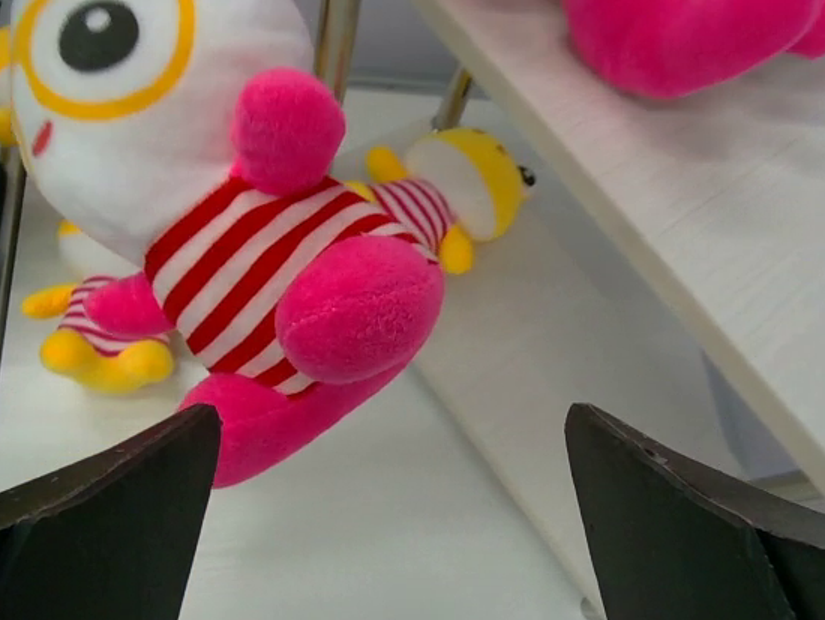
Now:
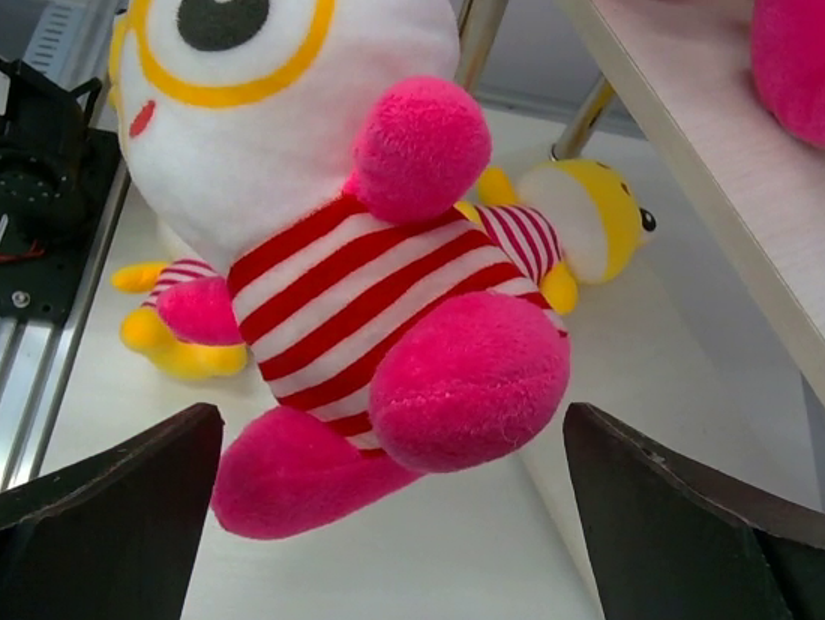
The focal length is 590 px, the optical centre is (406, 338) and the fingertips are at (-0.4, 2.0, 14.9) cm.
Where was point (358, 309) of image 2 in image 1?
[259, 270]
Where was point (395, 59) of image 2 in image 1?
[255, 59]
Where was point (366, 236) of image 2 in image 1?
[256, 208]
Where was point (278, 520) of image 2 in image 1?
[227, 465]
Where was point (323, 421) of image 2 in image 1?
[251, 377]
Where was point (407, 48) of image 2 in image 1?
[264, 49]
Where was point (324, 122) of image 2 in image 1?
[204, 118]
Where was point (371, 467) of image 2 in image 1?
[299, 407]
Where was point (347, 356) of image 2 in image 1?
[258, 313]
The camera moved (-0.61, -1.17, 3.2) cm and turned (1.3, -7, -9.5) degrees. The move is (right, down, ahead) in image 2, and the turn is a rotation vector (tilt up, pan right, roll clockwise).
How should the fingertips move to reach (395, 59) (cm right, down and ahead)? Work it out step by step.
Same point in image 1: (255, 59)
Lens distortion: small
Corrected for the turn = (255, 59) rotated by (-1.3, 7, 9.5) degrees = (376, 66)
Parallax in x = 376 - 395 = -19 px
Pixels from centre = 376 - 406 = -30 px
Depth = (focal length * move right - pixels from centre * move ahead) / parallax = (590 * (-0.61) - (-30) * 3.2) / (-19) = (-359.9 - (-96)) / (-19) = -263.9 / (-19) = 13.9 cm
Right of the camera = (x - centre x) * depth / focal length = (395 - 406) * 13.9 / 590 = -0.3 cm
Down from the camera = (y - centre y) * depth / focal length = (59 - 338) * 13.9 / 590 = -6.6 cm
Offset = (right, down, depth) - fingertips = (-0.3, -6.6, 13.9) - (-0.4, 2.0, 14.9) = (0.1, -8.6, -1.0) cm
Is that point where the fingertips would close? no
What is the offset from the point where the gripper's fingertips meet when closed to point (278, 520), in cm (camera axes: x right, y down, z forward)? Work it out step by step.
Same point in image 1: (227, 465)
Lens distortion: small
Corrected for the turn = (227, 465) rotated by (-1.3, 7, 9.5) degrees = (283, 450)
Parallax in y = 450 - 520 = -70 px
Pixels from centre = 450 - 338 = 112 px
Depth = (focal length * move down - pixels from centre * move ahead) / parallax = (590 * (-1.17) - 112 * 3.2) / (-70) = (-690.3 - 358.4) / (-70) = -1048.7 / (-70) = 15.0 cm
Right of the camera = (x - centre x) * depth / focal length = (278 - 406) * 15.0 / 590 = -3.3 cm
Down from the camera = (y - centre y) * depth / focal length = (520 - 338) * 15.0 / 590 = 4.6 cm
Offset = (right, down, depth) - fingertips = (-3.3, 4.6, 15.0) - (-0.4, 2.0, 14.9) = (-2.9, 2.6, 0.1) cm
Is that point where the fingertips would close? no
